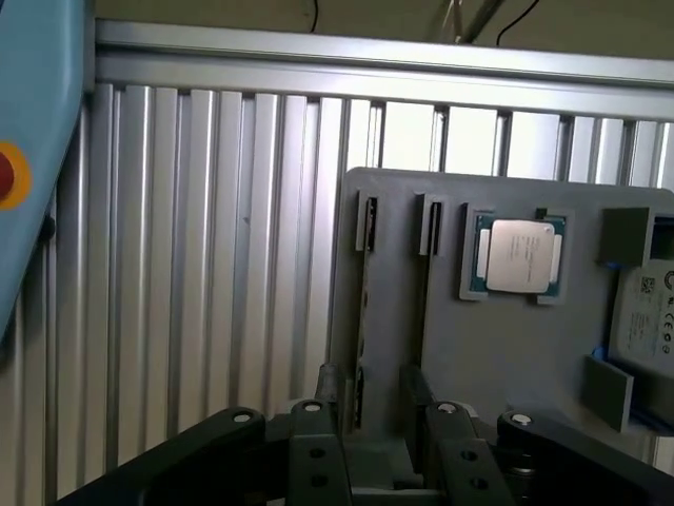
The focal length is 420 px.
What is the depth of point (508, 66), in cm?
25.5
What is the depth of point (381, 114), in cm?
26.0
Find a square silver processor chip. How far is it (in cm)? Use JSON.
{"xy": [520, 245], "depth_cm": 24.2}
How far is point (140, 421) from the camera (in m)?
0.272
